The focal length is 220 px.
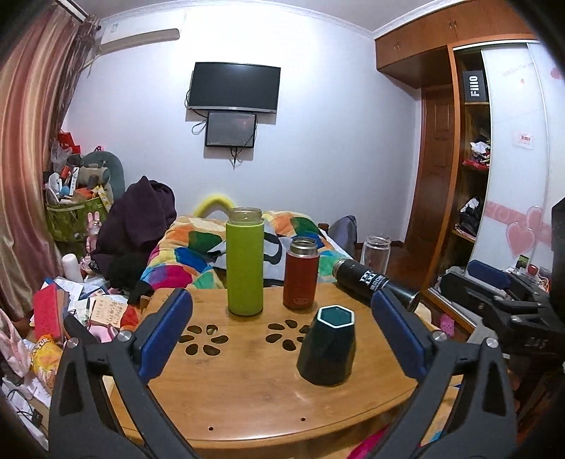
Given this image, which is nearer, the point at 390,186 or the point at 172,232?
the point at 172,232

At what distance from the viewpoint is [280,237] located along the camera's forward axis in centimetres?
79.8

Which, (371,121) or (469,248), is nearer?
(469,248)

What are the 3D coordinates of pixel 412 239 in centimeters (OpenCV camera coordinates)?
(157.1, 14.0, 229.2)

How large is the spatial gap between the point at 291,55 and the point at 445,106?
67.26 inches

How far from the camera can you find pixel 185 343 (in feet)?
0.877

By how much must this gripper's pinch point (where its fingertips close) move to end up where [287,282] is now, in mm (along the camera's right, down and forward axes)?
(8, 62, 248)

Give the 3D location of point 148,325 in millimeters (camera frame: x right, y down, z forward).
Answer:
(-58, 42, 74)

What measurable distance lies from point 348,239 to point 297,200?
0.596 meters

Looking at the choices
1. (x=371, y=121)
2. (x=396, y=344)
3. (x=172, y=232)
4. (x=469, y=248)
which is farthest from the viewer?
(x=371, y=121)

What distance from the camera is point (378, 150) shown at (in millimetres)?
2035

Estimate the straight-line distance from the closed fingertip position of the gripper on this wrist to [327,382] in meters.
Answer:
0.183

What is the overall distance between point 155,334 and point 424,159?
273.5 centimetres

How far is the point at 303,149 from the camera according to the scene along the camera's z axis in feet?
6.045

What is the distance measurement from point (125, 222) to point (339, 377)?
98.9cm

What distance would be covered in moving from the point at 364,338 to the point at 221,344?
8.87 inches

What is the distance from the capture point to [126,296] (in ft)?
2.034

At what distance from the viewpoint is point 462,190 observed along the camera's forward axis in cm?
118.7

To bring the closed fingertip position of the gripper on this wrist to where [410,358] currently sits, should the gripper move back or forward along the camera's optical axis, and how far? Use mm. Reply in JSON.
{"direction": "back", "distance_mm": 66}

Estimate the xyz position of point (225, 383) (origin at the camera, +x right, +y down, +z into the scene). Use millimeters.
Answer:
(-70, 190, 209)

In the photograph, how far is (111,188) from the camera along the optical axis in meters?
1.325

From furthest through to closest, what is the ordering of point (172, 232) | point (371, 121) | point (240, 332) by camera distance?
point (371, 121) > point (172, 232) > point (240, 332)

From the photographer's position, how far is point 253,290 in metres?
0.350

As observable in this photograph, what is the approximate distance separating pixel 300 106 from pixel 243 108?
1.692 feet

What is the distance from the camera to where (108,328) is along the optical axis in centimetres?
41.9

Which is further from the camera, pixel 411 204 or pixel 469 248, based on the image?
pixel 411 204

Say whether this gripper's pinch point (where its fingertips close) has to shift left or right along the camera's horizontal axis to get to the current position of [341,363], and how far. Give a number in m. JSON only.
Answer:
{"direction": "right", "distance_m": 0.067}
